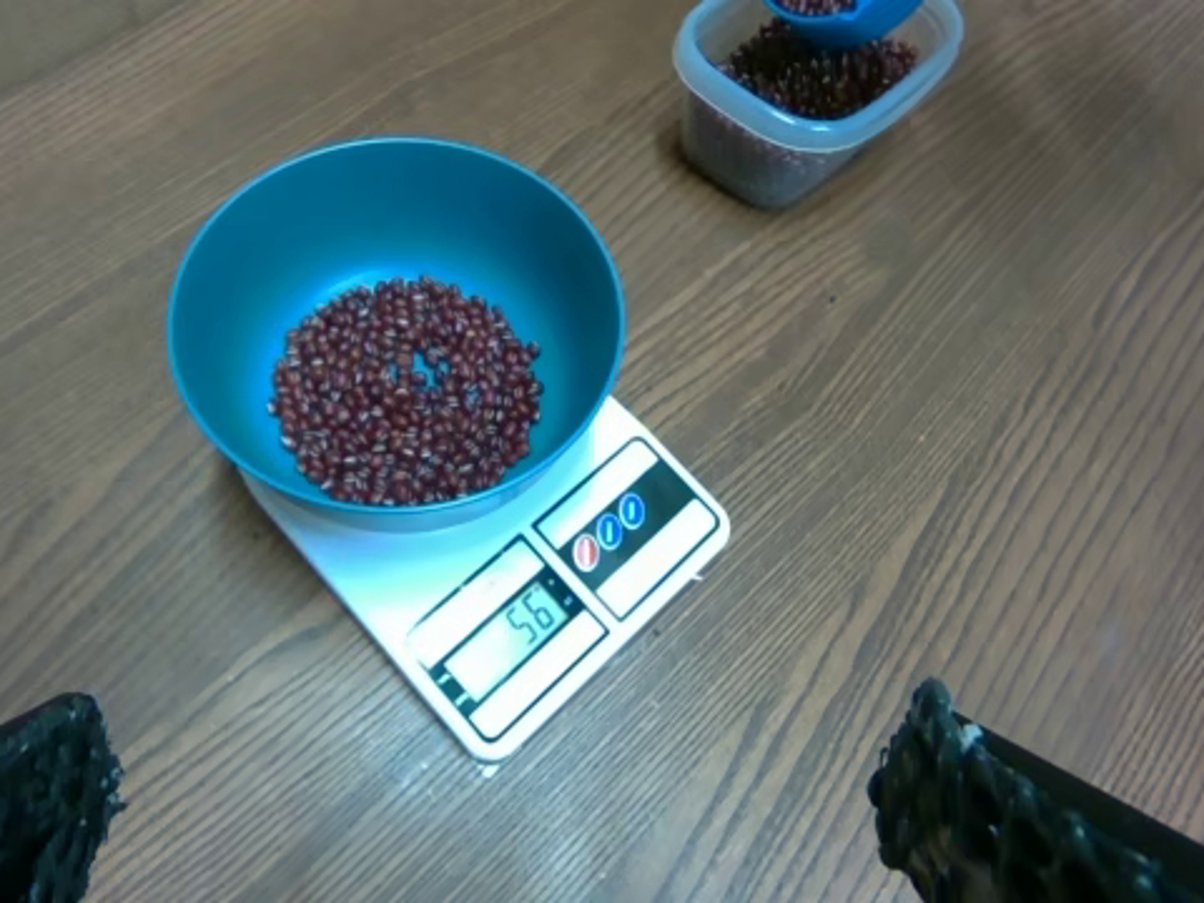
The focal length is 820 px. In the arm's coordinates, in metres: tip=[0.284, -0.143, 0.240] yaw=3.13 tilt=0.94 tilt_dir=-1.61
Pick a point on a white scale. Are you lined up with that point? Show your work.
White scale: pixel (500, 600)
Where the gripper would land if it went straight down: (475, 841)
Offset right in the picture ≈ 0.007 m
Offset up in the picture ≈ 0.089 m
Picture right, in the arm's axes = (cos(yaw), sin(yaw)) = (cos(3.13), sin(3.13)) = (-1.000, 0.012)
Picture up, in the arm's axes = (-sin(yaw), cos(yaw)) = (-0.012, -1.000)
Move = offset right × picture right + offset up × picture up = 0.007 × (-1.000, 0.012) + 0.089 × (-0.012, -1.000) = (-0.008, -0.089) m
New position = tip + move = (0.284, -0.143) + (-0.008, -0.089) = (0.276, -0.232) m
Length of the move = √((-0.008)² + (-0.089)²) = 0.089 m
Lined up (within 0.02 m)? 0.089 ≥ 0.02, so no
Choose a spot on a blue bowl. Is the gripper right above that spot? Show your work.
Blue bowl: pixel (385, 209)
Where the gripper would land if it went straight down: (475, 841)
Offset right in the picture ≈ -0.050 m
Offset up in the picture ≈ 0.246 m
Picture right, in the arm's axes = (cos(yaw), sin(yaw)) = (cos(3.13), sin(3.13)) = (-1.000, 0.012)
Picture up, in the arm's axes = (-sin(yaw), cos(yaw)) = (-0.012, -1.000)
Move = offset right × picture right + offset up × picture up = -0.050 × (-1.000, 0.012) + 0.246 × (-0.012, -1.000) = (0.047, -0.247) m
New position = tip + move = (0.284, -0.143) + (0.047, -0.247) = (0.331, -0.390) m
Length of the move = √(0.047² + (-0.247)²) = 0.251 m
Lined up (within 0.02 m)? 0.251 ≥ 0.02, so no
